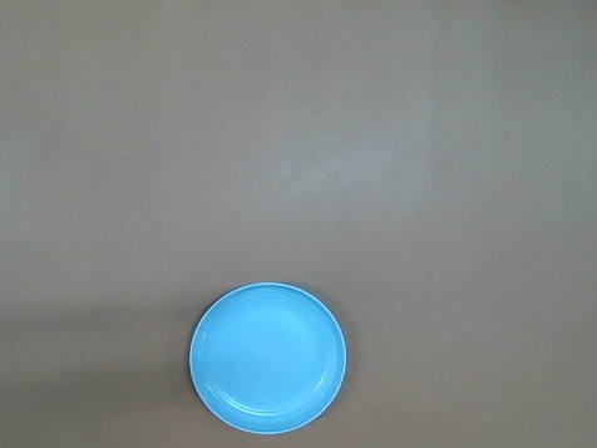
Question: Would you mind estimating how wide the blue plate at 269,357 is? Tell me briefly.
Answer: That'd be about 19.6 centimeters.

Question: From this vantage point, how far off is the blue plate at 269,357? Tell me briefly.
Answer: I'd estimate 63.0 centimeters.

